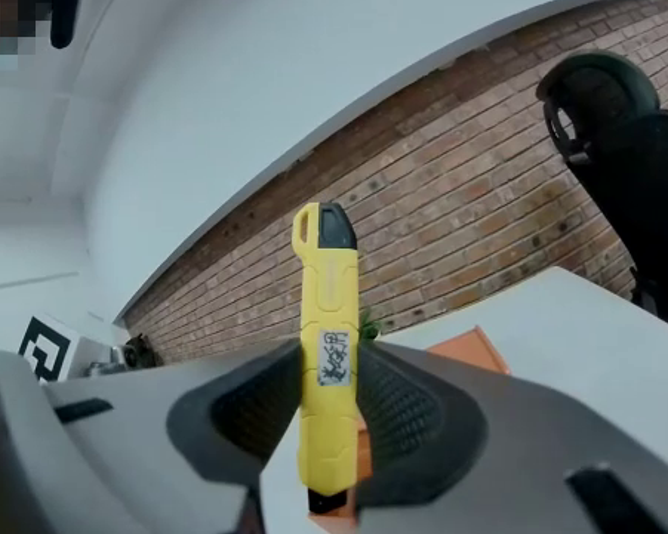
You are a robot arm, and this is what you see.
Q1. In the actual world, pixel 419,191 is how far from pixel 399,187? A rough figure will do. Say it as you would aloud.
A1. Seven centimetres

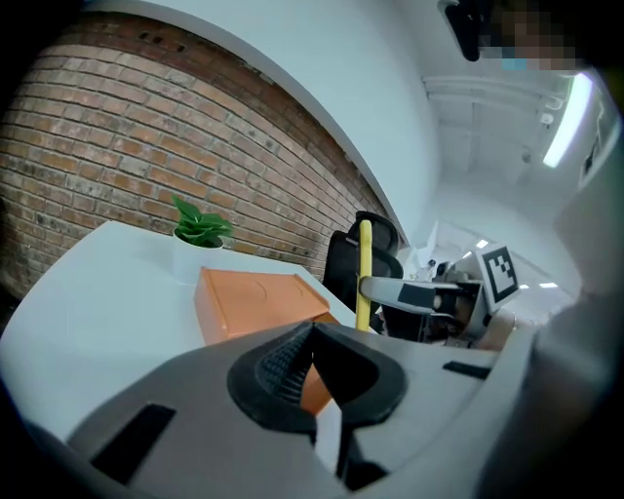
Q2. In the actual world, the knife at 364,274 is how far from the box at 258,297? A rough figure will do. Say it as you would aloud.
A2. Eighteen centimetres

